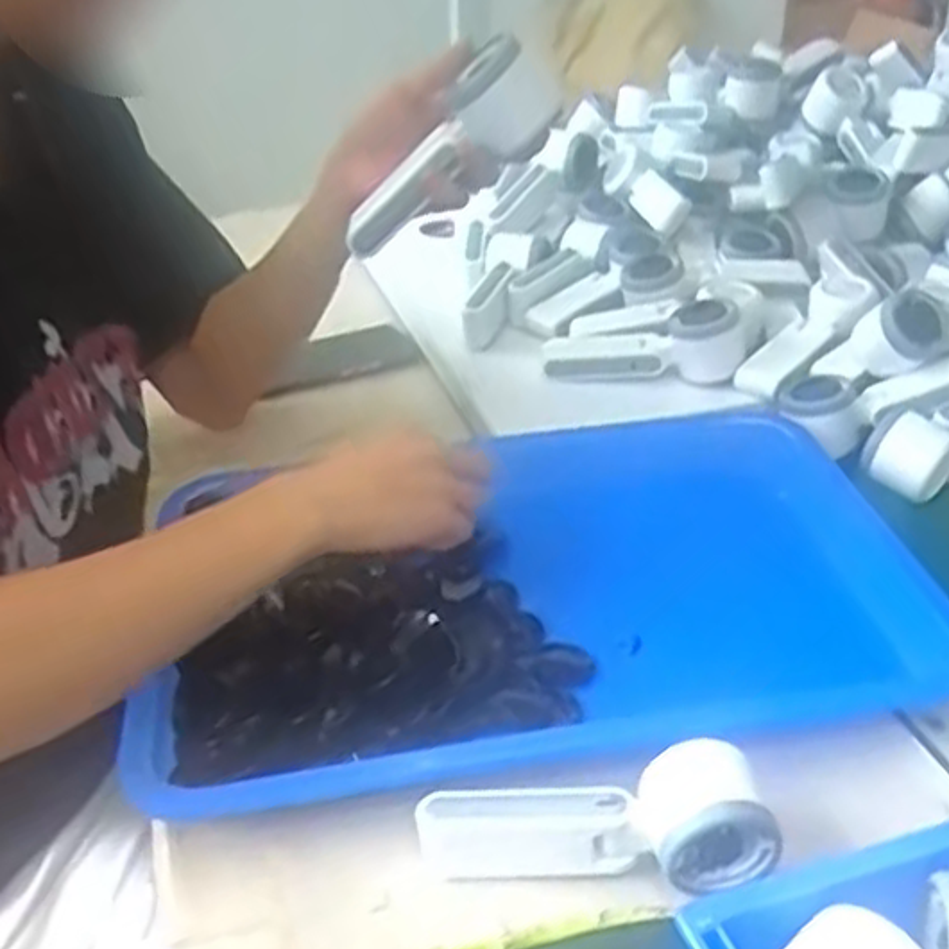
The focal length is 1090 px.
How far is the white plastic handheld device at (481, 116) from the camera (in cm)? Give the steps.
Edge pixels: (519, 40), (353, 257)
True size ≈ 16.5 cm
Size in pixels = √((519 − 353)² + (257 − 40)²) = 273 px
Depth = focal length × true size / size in pixels = 1090 × 16.5 / 273 = 65.9 cm
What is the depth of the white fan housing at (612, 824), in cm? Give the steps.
Edge pixels: (428, 870), (761, 801)
True size ≈ 16.6 cm
Size in pixels = √((761 − 428)² + (870 − 801)²) = 340 px
Depth = focal length × true size / size in pixels = 1090 × 16.6 / 340 = 53.2 cm
